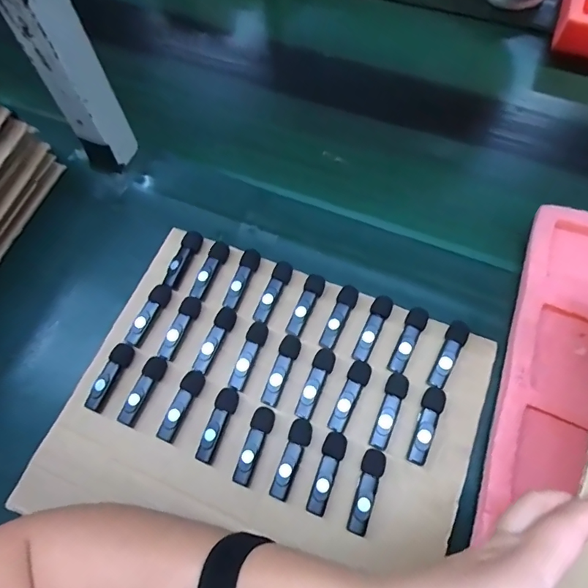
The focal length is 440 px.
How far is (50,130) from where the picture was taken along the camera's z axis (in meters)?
0.505

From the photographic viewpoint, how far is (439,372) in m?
0.393

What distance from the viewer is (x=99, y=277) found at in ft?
1.577

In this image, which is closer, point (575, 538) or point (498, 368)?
point (575, 538)

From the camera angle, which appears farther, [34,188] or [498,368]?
[34,188]

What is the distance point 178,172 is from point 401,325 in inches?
12.19

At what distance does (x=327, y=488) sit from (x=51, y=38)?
0.437 m

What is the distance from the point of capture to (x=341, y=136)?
1.866 ft

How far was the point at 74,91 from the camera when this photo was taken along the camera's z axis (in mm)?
422

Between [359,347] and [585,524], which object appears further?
[359,347]

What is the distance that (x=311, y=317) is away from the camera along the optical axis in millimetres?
425

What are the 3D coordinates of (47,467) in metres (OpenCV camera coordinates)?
(-0.215, 0.151, 0.385)

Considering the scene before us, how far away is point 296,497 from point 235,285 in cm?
20.0

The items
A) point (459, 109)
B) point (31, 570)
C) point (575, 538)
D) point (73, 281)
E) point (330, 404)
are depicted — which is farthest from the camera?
point (459, 109)

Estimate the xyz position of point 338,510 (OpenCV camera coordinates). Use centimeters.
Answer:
(3.7, 18.1, 36.9)

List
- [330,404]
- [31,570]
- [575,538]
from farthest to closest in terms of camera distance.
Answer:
[330,404], [31,570], [575,538]

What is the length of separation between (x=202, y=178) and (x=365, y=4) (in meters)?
0.550

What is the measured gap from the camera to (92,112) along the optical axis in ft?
1.460

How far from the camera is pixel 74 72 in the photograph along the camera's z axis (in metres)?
0.406

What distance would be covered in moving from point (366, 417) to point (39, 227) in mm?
412

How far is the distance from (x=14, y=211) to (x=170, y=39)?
721mm

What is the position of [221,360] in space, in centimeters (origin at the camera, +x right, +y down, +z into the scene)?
(-6.8, 6.4, 42.0)

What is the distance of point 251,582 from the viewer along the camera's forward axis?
21.9 cm
